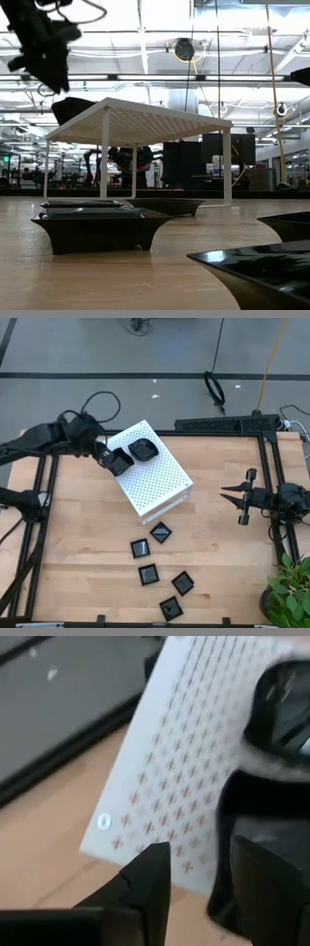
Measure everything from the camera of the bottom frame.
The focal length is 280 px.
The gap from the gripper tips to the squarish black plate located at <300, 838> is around 3.2 in.
